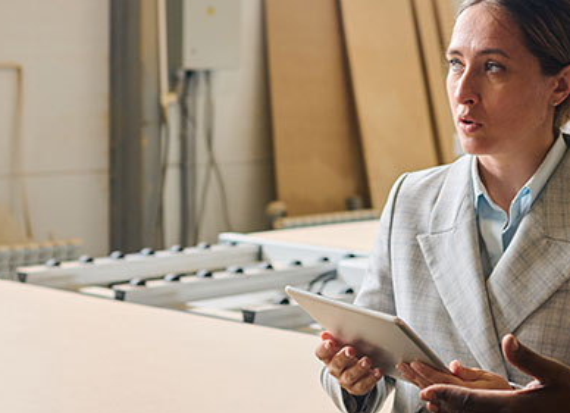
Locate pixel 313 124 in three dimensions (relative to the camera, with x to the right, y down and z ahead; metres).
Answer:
(0.15, -0.42, 6.27)

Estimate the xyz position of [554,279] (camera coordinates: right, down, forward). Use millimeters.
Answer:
(329, 90, 1492)

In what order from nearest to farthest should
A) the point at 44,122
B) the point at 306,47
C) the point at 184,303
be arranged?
the point at 184,303
the point at 44,122
the point at 306,47

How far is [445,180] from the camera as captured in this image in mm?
1635

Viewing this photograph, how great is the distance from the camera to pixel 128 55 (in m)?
5.37

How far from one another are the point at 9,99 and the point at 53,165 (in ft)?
1.14

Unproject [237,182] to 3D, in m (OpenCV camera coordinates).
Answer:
(-0.23, -0.12, 6.02)

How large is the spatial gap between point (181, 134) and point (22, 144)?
2.78ft

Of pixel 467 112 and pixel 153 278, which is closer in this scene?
pixel 467 112

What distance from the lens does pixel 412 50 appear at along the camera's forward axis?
6677 millimetres

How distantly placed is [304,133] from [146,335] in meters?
3.88

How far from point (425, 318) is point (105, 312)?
1232 millimetres

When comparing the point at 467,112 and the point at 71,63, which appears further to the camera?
the point at 71,63

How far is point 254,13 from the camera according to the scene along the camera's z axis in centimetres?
606

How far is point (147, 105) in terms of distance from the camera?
17.6 ft

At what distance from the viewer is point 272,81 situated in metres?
6.06

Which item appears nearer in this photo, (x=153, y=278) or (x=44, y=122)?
(x=153, y=278)

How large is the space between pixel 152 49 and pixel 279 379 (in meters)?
3.46

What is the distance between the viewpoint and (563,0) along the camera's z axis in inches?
62.2

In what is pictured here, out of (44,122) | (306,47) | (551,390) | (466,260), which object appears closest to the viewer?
(551,390)

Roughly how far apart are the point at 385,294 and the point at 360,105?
15.7ft

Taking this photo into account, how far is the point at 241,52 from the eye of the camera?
597 centimetres

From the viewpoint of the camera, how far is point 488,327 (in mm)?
1501
